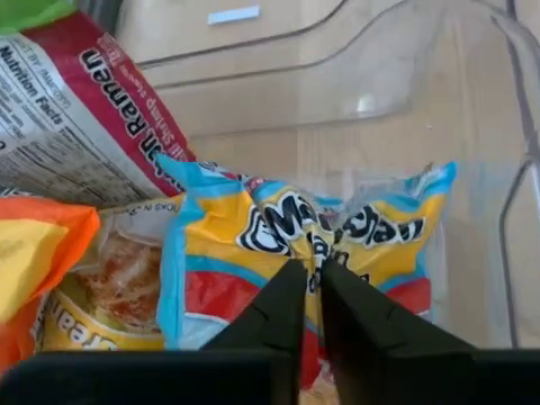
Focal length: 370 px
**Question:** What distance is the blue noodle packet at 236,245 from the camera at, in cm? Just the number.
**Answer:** 11.4

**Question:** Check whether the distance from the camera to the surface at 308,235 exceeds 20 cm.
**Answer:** no

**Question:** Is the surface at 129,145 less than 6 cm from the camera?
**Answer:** no

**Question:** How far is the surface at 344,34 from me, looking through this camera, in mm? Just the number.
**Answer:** 228

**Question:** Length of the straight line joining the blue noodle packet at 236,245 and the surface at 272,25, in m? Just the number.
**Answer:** 0.190

